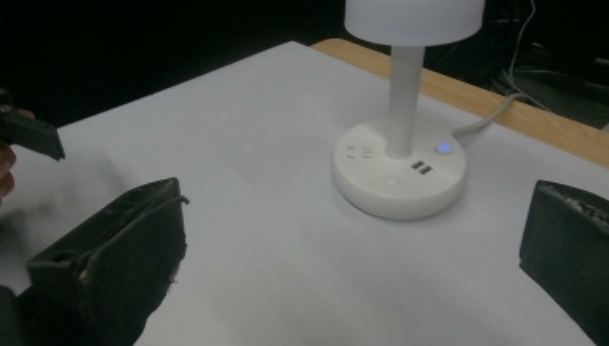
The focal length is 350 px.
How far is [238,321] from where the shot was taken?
9.21 inches

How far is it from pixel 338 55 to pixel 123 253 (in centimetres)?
57.6

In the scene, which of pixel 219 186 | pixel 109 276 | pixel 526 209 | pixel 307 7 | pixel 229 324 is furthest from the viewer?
pixel 307 7

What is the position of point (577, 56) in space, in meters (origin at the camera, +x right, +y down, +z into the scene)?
(1.180, -0.500, 1.449)

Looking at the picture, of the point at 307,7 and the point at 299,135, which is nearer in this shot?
the point at 299,135

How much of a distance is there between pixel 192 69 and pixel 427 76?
39.0 cm

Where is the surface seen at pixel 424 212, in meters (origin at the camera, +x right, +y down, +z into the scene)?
(0.095, 0.031, 0.273)

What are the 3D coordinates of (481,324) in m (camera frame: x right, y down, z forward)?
(0.114, 0.097, 0.218)

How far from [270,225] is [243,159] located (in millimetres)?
97

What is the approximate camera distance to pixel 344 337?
220 mm

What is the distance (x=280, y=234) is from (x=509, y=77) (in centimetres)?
182.5

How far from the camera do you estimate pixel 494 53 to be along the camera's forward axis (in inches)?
66.57

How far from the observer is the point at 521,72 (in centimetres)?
180.8

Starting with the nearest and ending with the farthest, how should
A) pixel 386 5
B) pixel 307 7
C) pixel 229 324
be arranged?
pixel 386 5, pixel 229 324, pixel 307 7

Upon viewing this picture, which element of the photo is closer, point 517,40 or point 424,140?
point 424,140

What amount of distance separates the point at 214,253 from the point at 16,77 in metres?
0.42

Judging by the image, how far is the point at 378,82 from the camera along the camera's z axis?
468 mm

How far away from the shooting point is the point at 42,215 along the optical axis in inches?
12.74

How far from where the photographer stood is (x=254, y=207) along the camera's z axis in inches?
12.29

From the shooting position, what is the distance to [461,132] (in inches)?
13.86

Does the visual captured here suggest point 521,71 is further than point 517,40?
Yes

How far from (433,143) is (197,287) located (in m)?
0.23

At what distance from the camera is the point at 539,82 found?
1.73 metres
